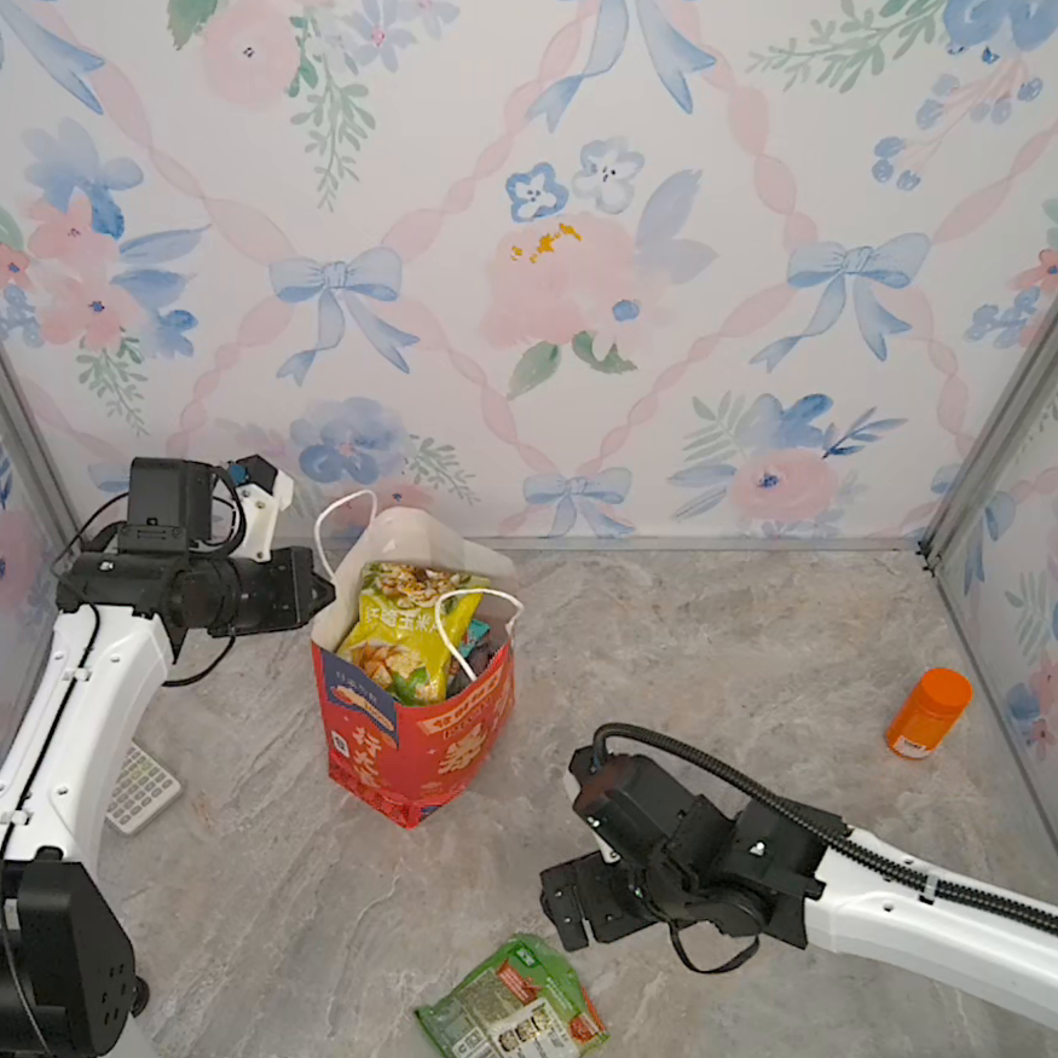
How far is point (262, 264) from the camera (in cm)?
97.0
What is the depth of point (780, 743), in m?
1.039
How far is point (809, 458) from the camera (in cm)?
116.6
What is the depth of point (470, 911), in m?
0.908
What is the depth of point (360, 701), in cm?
82.7
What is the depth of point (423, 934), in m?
0.893
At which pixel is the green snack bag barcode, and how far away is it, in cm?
(519, 1021), 82.9 cm
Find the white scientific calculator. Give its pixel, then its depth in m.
(145, 788), 0.979 m
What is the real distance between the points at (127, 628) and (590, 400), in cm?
71.3
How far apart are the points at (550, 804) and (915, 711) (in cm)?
40.6
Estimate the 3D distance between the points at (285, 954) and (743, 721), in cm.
57.1
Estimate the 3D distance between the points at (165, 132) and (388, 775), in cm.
66.1
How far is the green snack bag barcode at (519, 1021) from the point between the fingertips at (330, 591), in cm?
43.1
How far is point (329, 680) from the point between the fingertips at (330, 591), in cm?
8.2
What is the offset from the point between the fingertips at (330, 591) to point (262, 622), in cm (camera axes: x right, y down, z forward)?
-4.3, 3.0, -9.2
